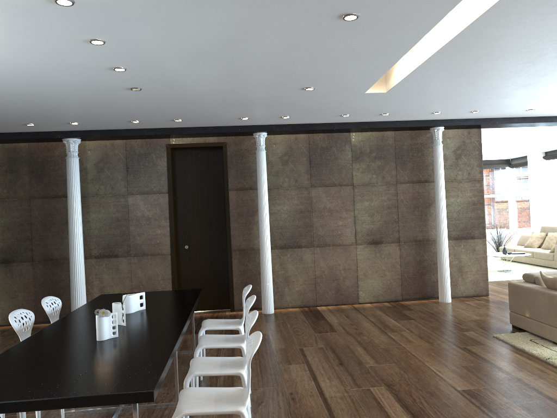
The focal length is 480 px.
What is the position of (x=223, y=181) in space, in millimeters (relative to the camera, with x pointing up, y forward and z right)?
(467, 8199, -938)

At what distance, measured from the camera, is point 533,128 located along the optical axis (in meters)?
9.30

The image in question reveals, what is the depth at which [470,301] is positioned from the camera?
312 inches

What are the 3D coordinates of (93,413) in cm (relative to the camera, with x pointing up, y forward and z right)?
(-171, 405, -155)

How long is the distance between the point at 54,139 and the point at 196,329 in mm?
3653

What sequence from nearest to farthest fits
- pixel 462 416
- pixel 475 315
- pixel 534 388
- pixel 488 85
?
pixel 462 416 < pixel 534 388 < pixel 488 85 < pixel 475 315

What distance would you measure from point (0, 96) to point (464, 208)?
23.1ft

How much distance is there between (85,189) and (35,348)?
4.77 metres

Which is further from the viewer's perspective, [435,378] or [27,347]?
[435,378]

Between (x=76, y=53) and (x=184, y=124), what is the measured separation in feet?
10.8

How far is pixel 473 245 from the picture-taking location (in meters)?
8.31

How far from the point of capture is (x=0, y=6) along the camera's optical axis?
3.05 m

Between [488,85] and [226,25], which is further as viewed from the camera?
[488,85]

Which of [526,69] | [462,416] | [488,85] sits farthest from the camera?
[488,85]

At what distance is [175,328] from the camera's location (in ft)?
12.5

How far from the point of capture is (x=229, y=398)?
310 cm

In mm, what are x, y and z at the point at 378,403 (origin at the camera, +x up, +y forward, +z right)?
(-1605, 3993, 831)

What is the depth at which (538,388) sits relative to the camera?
414 centimetres

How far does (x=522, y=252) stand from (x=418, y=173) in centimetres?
458

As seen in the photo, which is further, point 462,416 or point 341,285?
point 341,285

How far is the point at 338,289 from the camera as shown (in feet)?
26.6

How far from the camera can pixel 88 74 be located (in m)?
4.56

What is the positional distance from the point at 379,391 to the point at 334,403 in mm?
484
